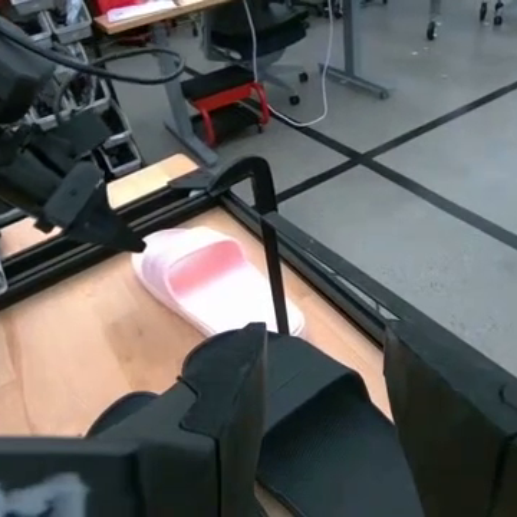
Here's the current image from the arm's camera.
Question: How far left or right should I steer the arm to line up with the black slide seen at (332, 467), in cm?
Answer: With respect to the gripper tips, the lateral displacement of the black slide seen at (332, 467) is 2.3 centimetres right.

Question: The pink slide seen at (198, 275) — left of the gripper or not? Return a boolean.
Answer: true

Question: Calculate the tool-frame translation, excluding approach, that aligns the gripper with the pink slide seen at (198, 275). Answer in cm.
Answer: The sideways and vertical offset from the gripper's axis to the pink slide seen at (198, 275) is 9.7 centimetres left and 13.2 centimetres down.

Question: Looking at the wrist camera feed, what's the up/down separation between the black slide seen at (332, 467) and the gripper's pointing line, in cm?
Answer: The tool-frame vertical offset from the gripper line to the black slide seen at (332, 467) comes out to 17.1 centimetres down.

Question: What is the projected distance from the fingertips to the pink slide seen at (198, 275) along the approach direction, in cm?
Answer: For the fingertips to be even with the pink slide seen at (198, 275), the arm must advance 36.4 centimetres.

